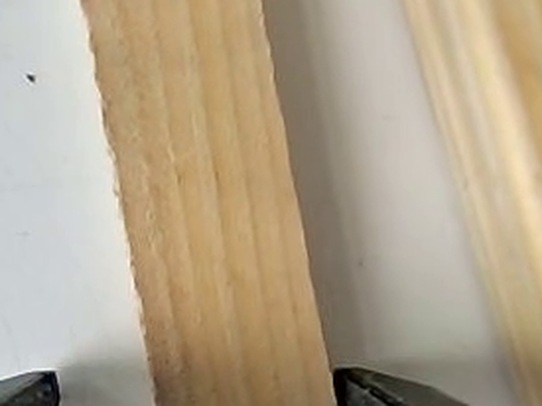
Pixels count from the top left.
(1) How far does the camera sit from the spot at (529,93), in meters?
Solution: 0.110
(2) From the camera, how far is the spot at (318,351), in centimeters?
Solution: 9.4
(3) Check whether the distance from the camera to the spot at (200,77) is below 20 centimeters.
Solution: Yes
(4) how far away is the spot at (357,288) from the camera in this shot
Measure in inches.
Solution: 4.2
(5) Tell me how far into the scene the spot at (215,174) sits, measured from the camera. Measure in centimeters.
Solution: 10.0
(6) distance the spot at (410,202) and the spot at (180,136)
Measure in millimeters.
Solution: 42
